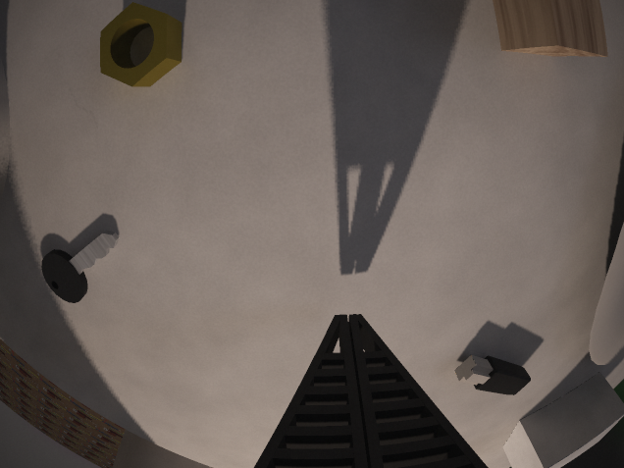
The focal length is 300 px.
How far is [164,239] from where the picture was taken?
0.279 feet

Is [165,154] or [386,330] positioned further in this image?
[386,330]

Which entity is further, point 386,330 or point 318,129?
point 386,330

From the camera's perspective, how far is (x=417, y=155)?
0.078 meters

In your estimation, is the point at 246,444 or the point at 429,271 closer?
the point at 429,271

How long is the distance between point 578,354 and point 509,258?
0.140m

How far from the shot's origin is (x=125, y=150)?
72 mm

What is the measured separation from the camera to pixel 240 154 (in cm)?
7.6

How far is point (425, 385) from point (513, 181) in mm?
101

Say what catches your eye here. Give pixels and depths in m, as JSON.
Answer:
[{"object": "block", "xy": [551, 26], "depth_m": 0.041}, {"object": "key", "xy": [71, 268], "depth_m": 0.084}, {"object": "plug", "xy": [493, 375], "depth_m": 0.111}, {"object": "box", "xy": [565, 426], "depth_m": 0.141}, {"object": "nut", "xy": [124, 38], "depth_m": 0.055}]

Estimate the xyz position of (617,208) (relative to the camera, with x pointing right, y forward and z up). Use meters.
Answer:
(0.146, 0.089, 0.012)

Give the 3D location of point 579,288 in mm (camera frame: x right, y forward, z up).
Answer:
(136, 108, -28)

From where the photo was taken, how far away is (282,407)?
12.6 cm

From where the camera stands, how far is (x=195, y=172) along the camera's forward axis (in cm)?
7.7

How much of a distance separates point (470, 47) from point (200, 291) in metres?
0.112

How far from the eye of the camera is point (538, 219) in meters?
0.089

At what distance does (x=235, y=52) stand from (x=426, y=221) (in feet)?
0.236

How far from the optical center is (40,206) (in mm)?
77
